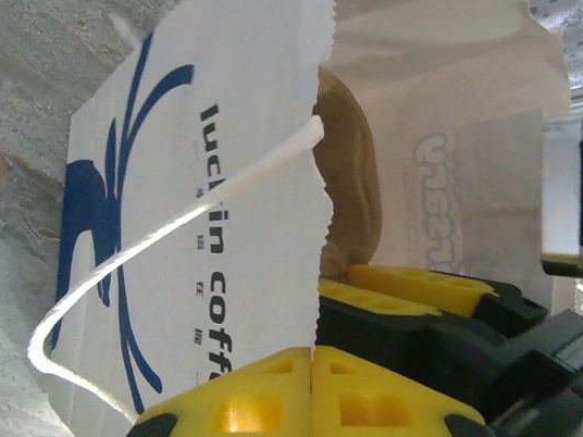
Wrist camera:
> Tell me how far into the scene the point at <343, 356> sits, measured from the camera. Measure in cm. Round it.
8 centimeters
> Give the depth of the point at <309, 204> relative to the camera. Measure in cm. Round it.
9 centimeters
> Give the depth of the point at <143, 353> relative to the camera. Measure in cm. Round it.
17 centimeters
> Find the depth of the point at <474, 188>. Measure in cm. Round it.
20 centimeters
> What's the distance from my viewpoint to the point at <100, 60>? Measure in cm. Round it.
34 centimeters
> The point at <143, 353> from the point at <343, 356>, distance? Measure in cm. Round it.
12 centimeters
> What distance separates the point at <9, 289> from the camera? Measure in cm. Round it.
30 centimeters
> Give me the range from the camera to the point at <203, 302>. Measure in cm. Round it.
13 centimeters
